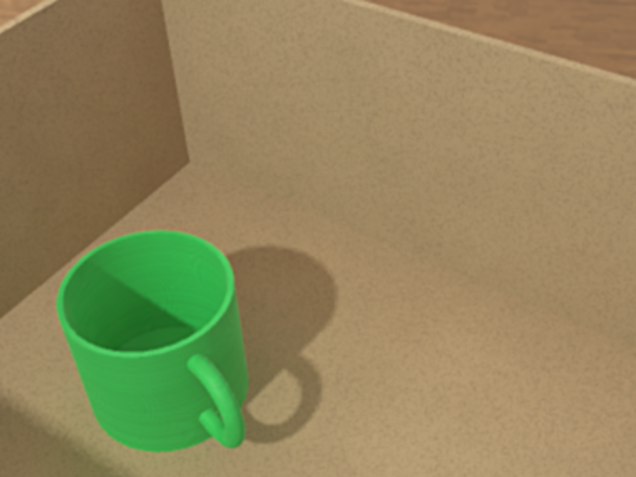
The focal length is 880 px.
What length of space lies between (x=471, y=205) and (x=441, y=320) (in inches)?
2.88

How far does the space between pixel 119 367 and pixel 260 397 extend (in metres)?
0.101

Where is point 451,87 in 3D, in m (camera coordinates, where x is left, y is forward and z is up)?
(-0.072, 0.483, 0.082)

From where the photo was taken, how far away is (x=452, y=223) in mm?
543

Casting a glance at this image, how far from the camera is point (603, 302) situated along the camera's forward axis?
51.0 cm

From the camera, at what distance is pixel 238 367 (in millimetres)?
477

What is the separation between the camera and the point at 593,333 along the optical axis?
1.724ft

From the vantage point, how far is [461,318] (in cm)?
53.8

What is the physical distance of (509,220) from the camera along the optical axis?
515 millimetres

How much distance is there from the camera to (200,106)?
2.026ft

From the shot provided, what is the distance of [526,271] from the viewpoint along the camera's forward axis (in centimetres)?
53.2

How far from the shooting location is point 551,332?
1.732 feet

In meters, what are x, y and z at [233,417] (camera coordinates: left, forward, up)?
(0.041, 0.421, -0.087)

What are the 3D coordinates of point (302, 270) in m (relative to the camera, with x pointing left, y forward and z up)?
(0.010, 0.575, -0.021)
